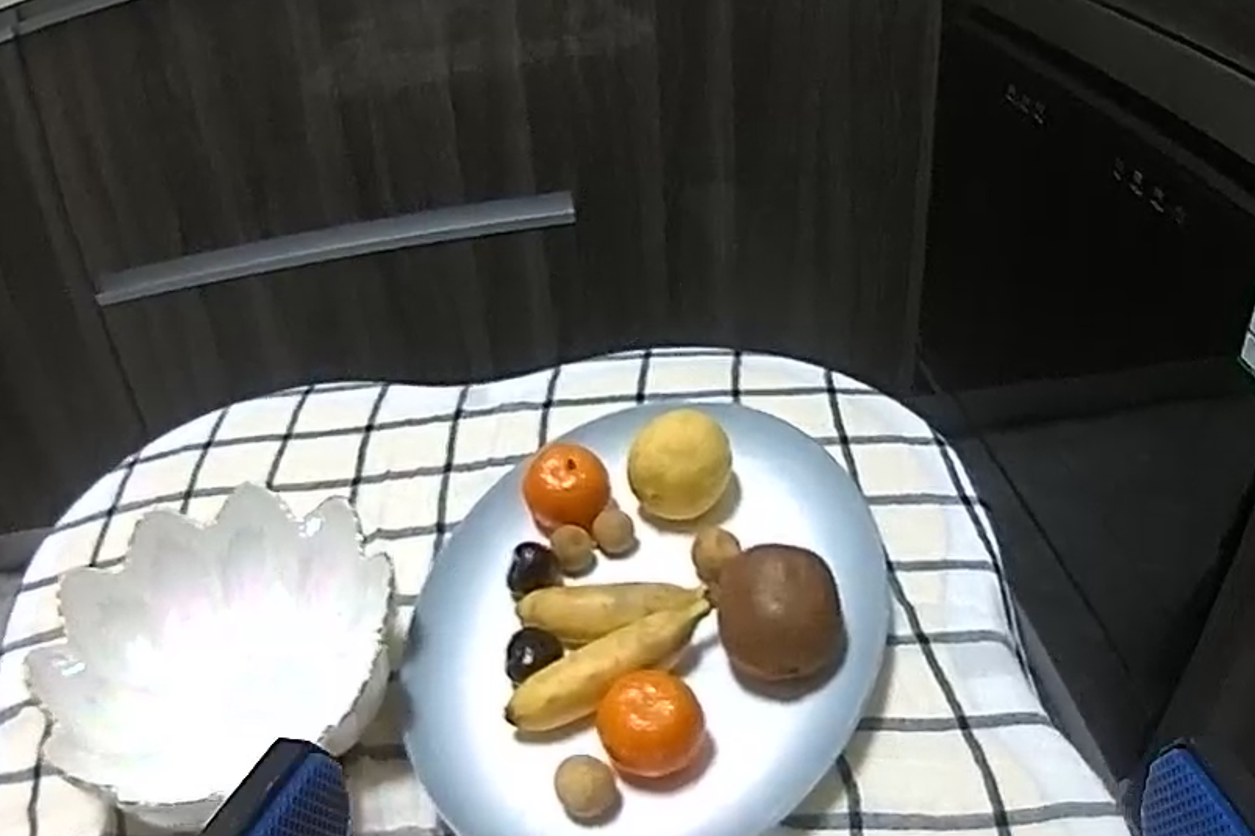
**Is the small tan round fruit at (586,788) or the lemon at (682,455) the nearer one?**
The small tan round fruit.

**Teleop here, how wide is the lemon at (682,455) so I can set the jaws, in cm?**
5.4cm.

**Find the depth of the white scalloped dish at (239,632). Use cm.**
46.1cm.

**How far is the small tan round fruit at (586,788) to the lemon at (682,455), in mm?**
188mm.

